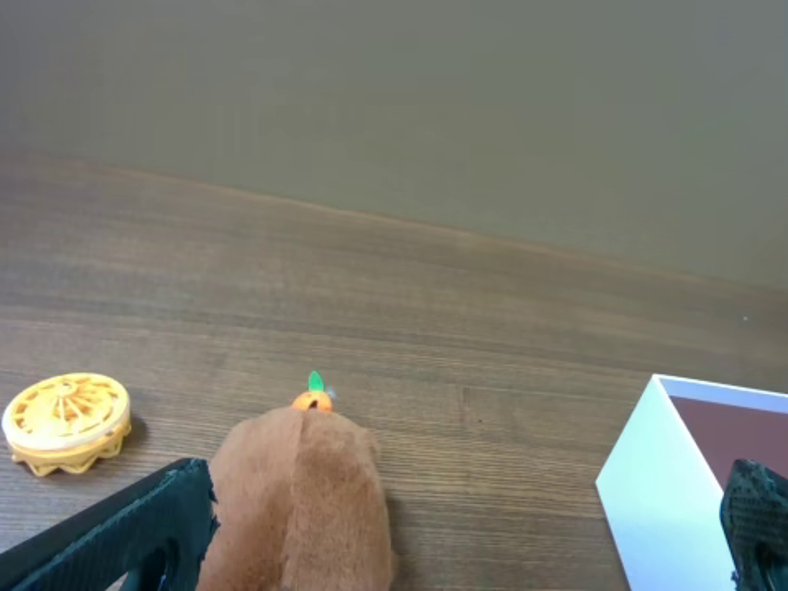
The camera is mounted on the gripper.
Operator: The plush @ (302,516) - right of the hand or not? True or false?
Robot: False.
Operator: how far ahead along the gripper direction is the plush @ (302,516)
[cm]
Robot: 6.3 centimetres.
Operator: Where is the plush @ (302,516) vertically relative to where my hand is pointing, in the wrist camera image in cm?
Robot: 7.9 centimetres down.
